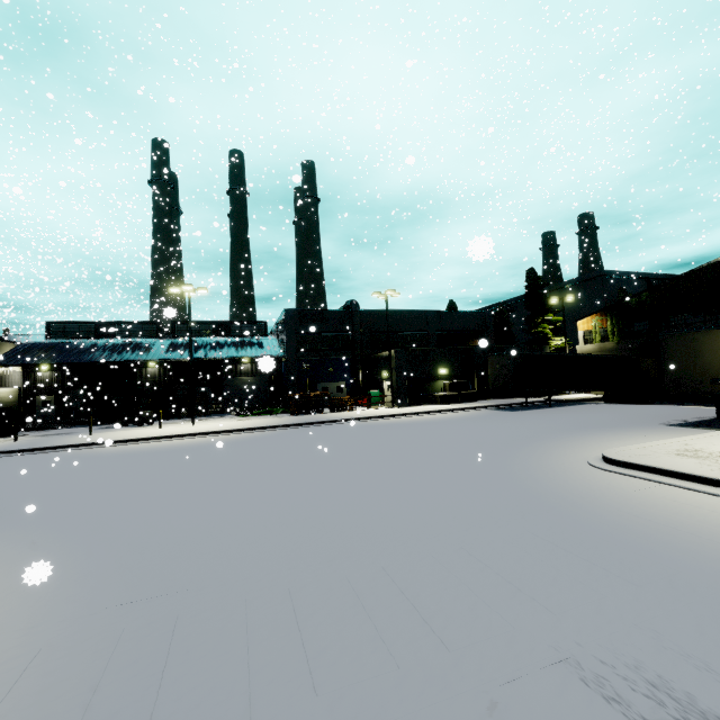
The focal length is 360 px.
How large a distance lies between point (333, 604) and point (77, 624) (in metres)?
3.22

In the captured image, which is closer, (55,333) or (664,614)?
(664,614)

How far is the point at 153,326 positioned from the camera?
41500 mm

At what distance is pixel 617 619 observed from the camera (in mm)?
4066

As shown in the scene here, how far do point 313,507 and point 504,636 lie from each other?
5071mm

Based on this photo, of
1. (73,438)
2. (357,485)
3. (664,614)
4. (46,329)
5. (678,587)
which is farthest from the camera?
(46,329)

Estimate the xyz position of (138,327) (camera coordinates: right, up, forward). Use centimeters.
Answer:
(-2518, 365, 4100)

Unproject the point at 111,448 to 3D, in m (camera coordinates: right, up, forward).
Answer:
(-13.05, -4.65, 18.94)

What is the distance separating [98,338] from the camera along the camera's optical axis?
130 feet

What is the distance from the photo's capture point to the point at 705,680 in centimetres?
322

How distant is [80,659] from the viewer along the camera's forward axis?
392 cm

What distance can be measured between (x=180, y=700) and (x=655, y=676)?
14.3 feet

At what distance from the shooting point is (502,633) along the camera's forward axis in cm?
394

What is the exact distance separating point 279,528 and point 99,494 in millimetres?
6722

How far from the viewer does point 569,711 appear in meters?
3.00

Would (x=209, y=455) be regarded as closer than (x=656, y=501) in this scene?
No

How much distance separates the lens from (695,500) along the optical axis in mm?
7410

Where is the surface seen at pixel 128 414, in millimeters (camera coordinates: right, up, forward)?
(-18523, -4372, 28844)

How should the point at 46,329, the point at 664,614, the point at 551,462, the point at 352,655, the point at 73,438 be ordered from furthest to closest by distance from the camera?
the point at 46,329 → the point at 73,438 → the point at 551,462 → the point at 664,614 → the point at 352,655

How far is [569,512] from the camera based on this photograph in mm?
7133

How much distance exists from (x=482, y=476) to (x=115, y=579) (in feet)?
27.6

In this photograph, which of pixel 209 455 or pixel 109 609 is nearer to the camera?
pixel 109 609

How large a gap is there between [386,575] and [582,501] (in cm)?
503
